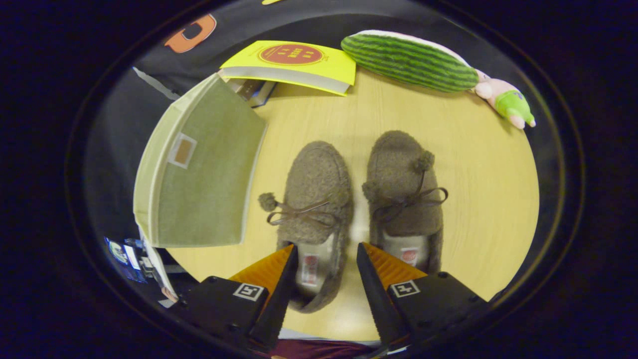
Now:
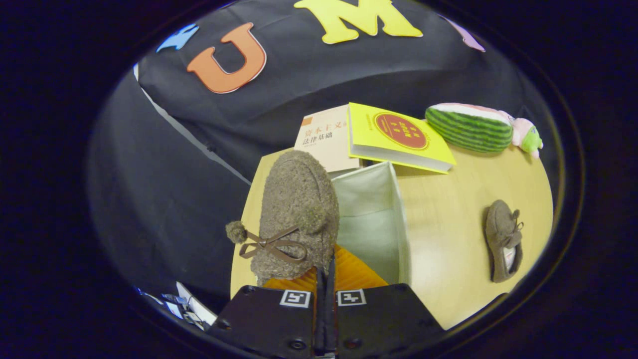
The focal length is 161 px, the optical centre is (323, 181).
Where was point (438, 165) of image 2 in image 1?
[324, 83]
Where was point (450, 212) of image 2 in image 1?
[324, 135]
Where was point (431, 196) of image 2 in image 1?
[308, 116]
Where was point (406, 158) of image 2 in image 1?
[271, 74]
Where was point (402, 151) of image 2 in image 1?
[262, 68]
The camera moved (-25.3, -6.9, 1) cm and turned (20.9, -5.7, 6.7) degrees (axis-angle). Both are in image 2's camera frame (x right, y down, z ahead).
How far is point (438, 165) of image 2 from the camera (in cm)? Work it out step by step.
In image 1: (324, 83)
Lens distortion: too large to triangulate
Estimated depth ≈ 29.7 cm
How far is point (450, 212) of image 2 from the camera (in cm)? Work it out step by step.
In image 1: (324, 135)
Lens distortion: too large to triangulate
Estimated depth ≈ 26.1 cm
